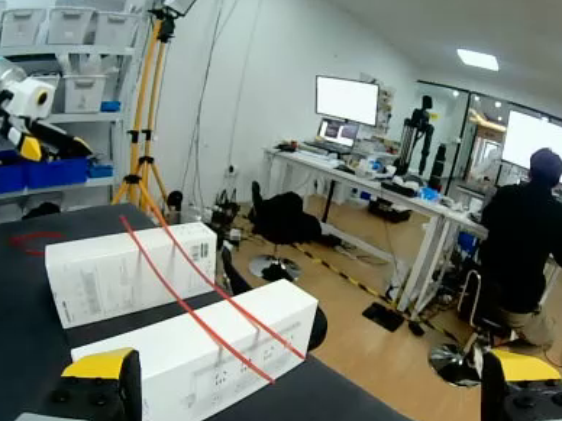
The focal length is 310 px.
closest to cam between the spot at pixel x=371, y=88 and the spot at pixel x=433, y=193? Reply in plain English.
the spot at pixel x=433, y=193
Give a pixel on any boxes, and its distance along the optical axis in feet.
x=196, y=360, 0.8 ft
